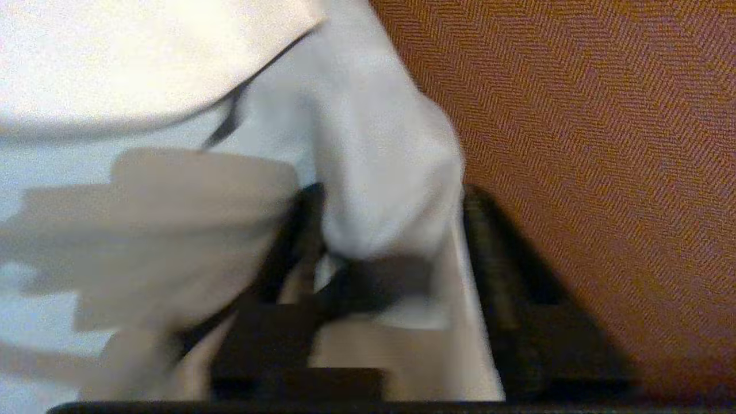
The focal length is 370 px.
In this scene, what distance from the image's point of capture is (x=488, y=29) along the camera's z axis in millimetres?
241

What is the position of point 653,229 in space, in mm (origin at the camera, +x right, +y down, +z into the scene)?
(202, 14, 260)

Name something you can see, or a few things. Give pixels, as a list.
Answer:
- penguin pillow (368,143)

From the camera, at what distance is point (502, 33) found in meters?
0.24

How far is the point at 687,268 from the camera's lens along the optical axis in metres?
0.26

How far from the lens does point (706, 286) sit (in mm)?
262

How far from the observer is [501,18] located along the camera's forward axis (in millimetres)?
243

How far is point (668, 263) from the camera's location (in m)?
0.27

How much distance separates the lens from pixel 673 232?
256 millimetres

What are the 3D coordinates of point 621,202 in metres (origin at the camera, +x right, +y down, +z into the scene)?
(0.180, -0.005, 0.262)

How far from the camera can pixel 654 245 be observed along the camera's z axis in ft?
0.87
